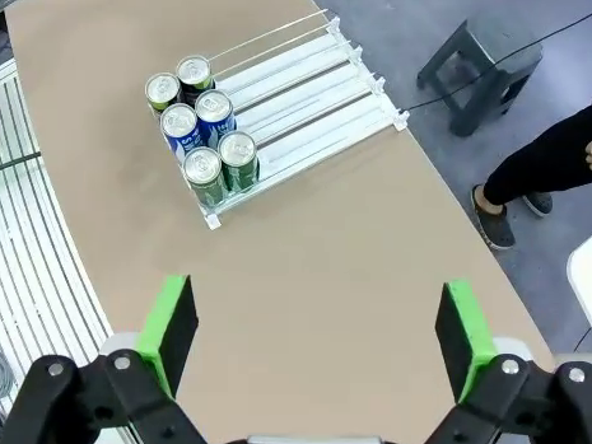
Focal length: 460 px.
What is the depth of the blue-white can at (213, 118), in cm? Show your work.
Real span ≈ 4.8 cm
Edges: (200, 122), (233, 114)
Apparent span = √((233 − 200)² + (122 − 114)²) = 34 px
Depth = focal length × real span ÷ apparent span = 460 × 4.8 ÷ 34 = 64.9 cm
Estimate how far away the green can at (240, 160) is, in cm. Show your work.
Real span ≈ 4.6 cm
Edges: (223, 165), (256, 157)
Apparent span = √((256 − 223)² + (165 − 157)²) = 34 px
Depth = focal length × real span ÷ apparent span = 460 × 4.6 ÷ 34 = 62.2 cm
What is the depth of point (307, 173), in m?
0.75
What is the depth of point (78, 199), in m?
0.71
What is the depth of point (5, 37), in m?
1.76
